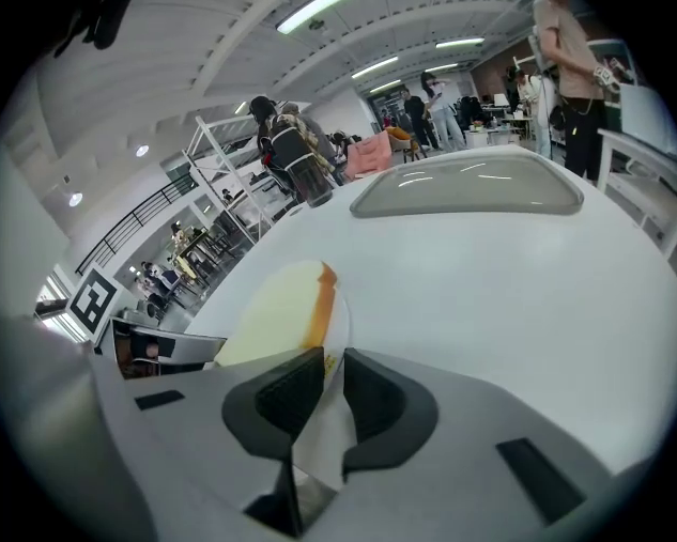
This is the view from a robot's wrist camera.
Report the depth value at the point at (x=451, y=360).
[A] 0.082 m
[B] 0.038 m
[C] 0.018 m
[A] 0.082 m
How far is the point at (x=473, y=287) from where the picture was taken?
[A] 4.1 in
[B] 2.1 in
[A] 4.1 in
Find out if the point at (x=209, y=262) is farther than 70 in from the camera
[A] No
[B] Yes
[B] Yes
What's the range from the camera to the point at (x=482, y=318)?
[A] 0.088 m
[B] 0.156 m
[A] 0.088 m
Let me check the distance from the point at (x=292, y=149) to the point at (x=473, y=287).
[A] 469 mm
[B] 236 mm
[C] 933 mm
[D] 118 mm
[A] 469 mm
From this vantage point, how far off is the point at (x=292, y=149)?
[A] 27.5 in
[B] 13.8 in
[B] 13.8 in
